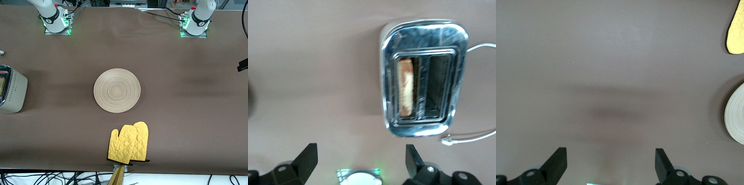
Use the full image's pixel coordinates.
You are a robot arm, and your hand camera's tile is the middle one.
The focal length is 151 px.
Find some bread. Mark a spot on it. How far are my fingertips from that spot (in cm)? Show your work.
Where the fingertips would meet: at (363, 147), depth ~ 16.4 cm
Bread: at (405, 86), depth ~ 25.1 cm
Ahead = object depth - fingertip depth = 25.1 - 16.4 = 8.7 cm
Right of the fingertips ~ 6.5 cm
Down from the fingertips ~ -7.0 cm
Distance = sqrt(ahead**2 + right**2 + down**2) = sqrt(8.7**2 + 6.5**2 + (-7.0)**2) = 12.9 cm
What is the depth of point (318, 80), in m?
0.48
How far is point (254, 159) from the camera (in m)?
0.66
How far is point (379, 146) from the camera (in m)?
0.61
